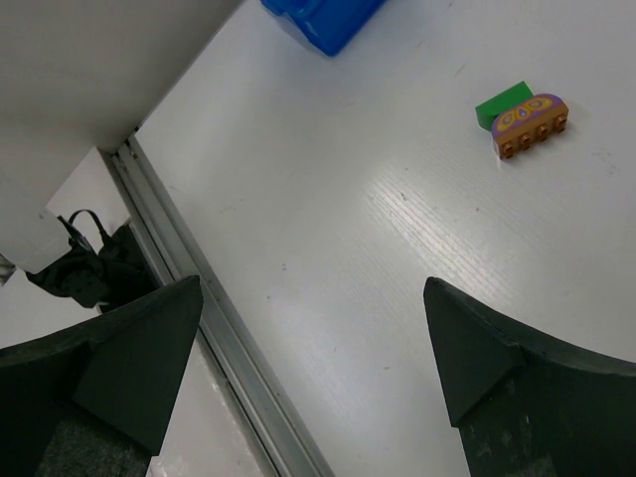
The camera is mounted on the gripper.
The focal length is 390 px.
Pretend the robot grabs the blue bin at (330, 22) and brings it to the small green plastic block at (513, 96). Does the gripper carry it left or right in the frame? right
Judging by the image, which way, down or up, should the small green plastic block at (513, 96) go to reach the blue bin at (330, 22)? up
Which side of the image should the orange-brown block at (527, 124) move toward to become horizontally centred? left
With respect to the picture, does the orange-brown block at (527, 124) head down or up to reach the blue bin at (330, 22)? up
